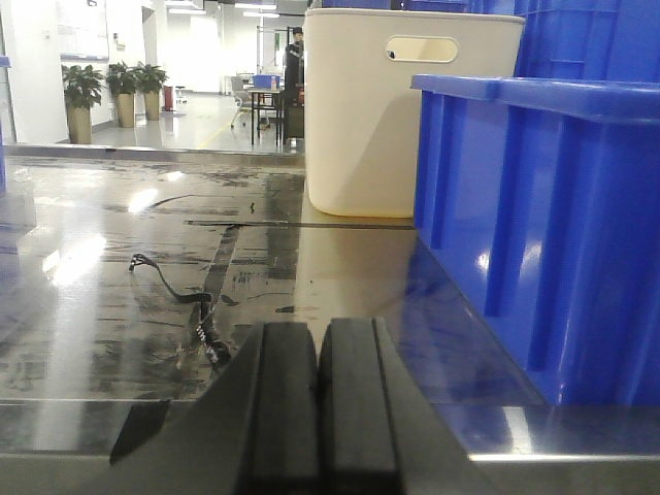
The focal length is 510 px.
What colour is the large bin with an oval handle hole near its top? Cream
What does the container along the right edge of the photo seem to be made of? It seems to be made of plastic.
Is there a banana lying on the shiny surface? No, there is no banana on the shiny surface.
point x=536, y=283 vs the thin black strap near x=180, y=300, which is further away thin black strap near x=180, y=300
Now determine: point x=272, y=397 or point x=105, y=274, which is farther from the camera? point x=105, y=274
